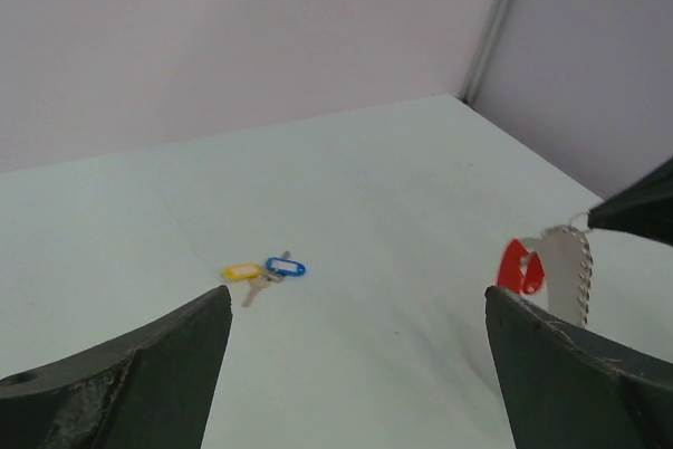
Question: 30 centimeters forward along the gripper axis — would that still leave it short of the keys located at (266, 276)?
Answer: No

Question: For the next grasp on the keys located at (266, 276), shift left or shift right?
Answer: left

